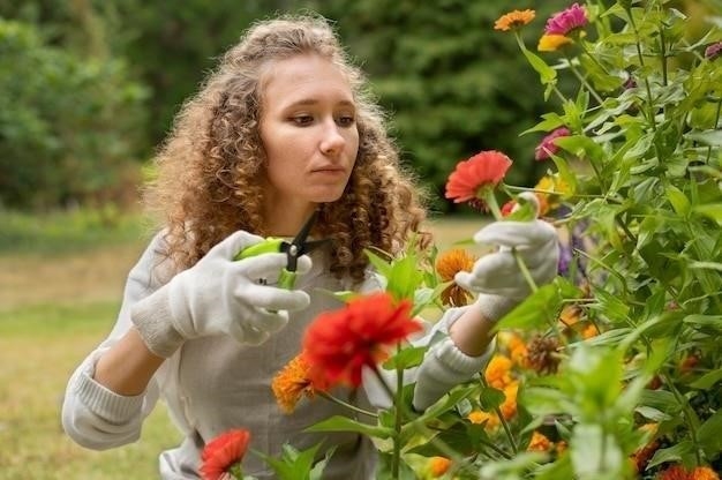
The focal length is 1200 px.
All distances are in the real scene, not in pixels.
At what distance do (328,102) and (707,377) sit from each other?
69cm

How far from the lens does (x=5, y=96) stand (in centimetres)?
1112

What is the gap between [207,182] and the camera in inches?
77.9

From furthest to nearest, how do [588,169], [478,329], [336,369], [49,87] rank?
[49,87]
[588,169]
[478,329]
[336,369]

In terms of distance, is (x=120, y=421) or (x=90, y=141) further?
(x=90, y=141)

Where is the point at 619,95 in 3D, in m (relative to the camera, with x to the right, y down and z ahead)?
(0.45, -0.25, 2.07)

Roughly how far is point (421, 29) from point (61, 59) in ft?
26.9

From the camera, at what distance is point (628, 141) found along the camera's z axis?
5.84ft

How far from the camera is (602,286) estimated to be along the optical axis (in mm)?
2023

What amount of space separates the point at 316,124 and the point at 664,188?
1.74 feet

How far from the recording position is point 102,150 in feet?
43.2

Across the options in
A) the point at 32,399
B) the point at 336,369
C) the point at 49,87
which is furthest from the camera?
the point at 49,87

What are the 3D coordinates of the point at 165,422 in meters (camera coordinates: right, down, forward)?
(-0.67, 0.63, 4.16)

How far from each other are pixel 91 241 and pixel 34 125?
4.19ft

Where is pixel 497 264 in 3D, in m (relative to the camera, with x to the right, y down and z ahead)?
(0.15, 0.03, 1.34)

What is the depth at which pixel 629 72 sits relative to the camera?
2084mm

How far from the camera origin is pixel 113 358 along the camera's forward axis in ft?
5.70

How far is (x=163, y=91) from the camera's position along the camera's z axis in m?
21.5

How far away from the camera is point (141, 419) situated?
1864 millimetres

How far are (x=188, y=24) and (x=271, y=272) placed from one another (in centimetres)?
2051

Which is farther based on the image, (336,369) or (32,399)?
(32,399)

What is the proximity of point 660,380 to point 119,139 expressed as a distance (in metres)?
12.6
